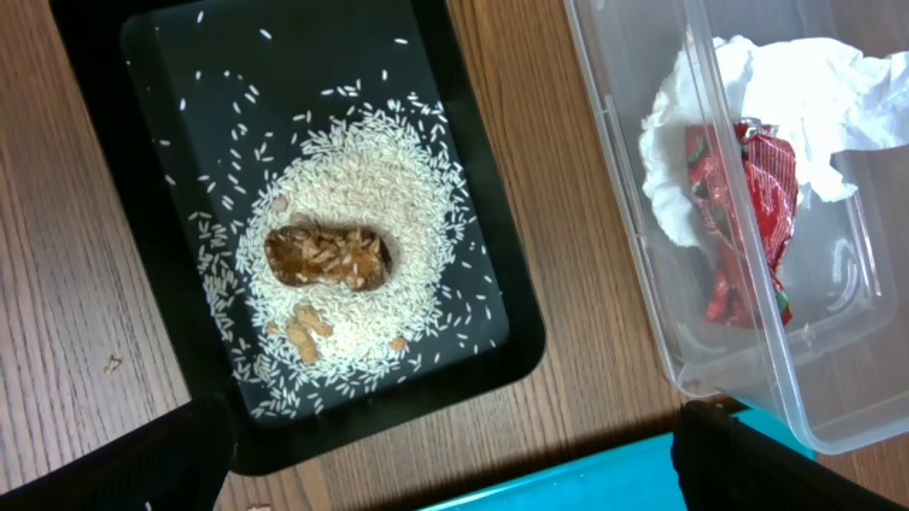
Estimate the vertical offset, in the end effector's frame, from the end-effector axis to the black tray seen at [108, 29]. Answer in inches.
Up by 2.9 inches
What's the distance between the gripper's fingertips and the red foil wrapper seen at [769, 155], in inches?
Approximately 10.3 inches
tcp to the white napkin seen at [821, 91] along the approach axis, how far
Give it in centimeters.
Approximately 24.4 centimeters
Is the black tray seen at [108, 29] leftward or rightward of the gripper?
Left
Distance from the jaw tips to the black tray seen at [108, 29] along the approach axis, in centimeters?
Approximately 20.7 centimeters
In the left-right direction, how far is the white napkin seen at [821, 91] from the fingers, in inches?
Right by 9.4 inches
